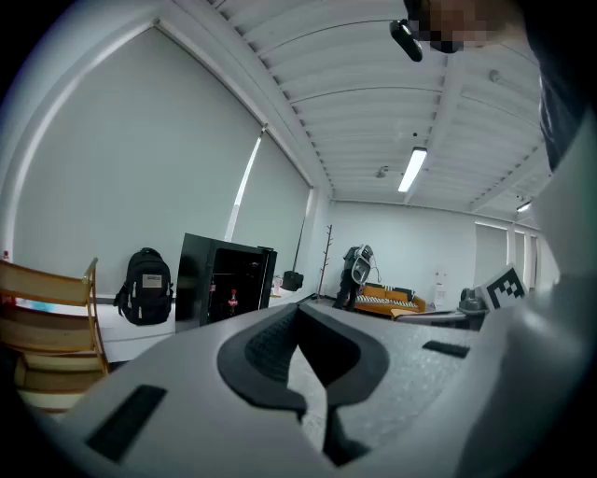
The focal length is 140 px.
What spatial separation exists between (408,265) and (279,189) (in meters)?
3.31

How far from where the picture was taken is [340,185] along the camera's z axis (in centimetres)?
334.5

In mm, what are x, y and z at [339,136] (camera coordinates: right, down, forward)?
(641, -1538, 1863)

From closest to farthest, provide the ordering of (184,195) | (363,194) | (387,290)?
(184,195), (387,290), (363,194)

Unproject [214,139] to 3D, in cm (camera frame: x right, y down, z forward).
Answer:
(-77.0, -89.3, 103.5)

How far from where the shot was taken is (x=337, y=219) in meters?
3.75

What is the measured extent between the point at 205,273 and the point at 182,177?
35.17 inches

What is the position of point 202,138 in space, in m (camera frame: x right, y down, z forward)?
(-0.825, -0.851, 0.941)

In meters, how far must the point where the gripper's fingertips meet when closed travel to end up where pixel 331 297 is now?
3.77

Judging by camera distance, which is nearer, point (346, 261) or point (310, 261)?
point (346, 261)

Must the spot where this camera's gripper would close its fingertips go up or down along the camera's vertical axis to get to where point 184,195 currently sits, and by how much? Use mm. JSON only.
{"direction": "up", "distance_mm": 379}

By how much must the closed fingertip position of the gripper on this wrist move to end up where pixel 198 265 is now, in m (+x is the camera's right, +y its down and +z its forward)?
(-0.452, 0.079, 0.436)

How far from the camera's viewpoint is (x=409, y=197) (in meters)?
2.68

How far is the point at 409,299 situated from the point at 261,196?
12.078 ft

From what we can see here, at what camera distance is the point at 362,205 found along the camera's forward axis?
3542 mm

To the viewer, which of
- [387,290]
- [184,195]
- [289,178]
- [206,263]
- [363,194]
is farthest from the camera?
[363,194]

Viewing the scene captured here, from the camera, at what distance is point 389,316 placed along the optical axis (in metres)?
2.37

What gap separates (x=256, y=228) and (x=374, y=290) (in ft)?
9.46

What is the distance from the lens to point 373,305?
8.002 feet

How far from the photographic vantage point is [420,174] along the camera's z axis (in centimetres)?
207.0

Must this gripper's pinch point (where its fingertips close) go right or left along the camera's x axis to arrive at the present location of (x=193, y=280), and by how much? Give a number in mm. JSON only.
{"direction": "left", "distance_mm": 490}

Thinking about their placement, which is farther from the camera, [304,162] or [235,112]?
[304,162]

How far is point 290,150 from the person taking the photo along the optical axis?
1.99 meters

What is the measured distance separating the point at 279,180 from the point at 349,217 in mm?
2342

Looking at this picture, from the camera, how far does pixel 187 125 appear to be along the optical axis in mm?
788

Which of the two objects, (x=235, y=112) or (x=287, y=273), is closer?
(x=235, y=112)

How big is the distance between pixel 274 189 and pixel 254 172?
45.0 cm
